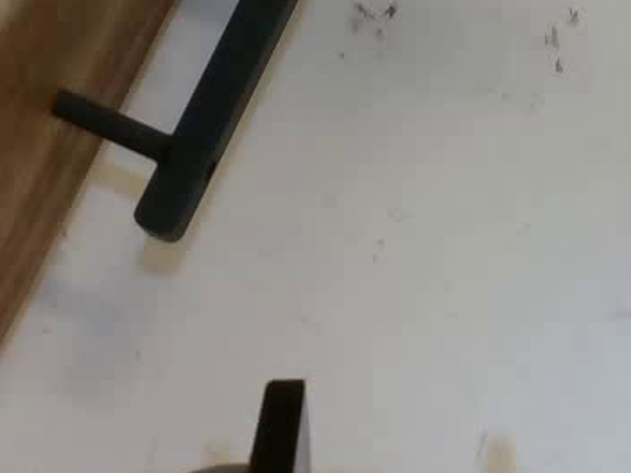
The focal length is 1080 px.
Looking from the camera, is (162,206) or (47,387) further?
(47,387)

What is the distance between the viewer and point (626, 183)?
399 millimetres

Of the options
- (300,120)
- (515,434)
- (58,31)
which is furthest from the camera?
(300,120)

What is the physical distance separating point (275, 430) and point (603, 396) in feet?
0.835

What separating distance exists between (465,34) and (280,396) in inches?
10.97

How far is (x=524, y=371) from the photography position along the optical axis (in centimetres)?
38.9

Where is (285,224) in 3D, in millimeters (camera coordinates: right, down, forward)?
(-11, -4, 410)

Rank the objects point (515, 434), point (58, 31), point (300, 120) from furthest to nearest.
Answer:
1. point (300, 120)
2. point (515, 434)
3. point (58, 31)

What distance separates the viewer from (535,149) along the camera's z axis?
40.6 centimetres

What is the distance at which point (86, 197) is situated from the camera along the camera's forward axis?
0.420 meters

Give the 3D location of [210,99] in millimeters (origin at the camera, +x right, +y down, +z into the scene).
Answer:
(-34, -44, 348)

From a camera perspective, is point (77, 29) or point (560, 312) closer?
point (77, 29)

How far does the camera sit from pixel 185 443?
39.6cm

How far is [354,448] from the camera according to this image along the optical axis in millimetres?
389

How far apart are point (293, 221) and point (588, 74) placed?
0.412 feet

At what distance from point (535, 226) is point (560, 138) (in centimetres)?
3.5

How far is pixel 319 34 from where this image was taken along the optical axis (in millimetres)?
424

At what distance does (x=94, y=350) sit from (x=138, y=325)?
1.9cm

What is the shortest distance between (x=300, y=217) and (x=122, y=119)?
86 mm

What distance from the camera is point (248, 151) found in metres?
0.417

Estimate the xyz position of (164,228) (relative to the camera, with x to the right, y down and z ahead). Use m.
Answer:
(-0.047, -0.003, 0.339)

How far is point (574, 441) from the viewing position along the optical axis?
38.2 cm

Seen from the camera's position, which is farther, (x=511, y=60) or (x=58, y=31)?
(x=511, y=60)
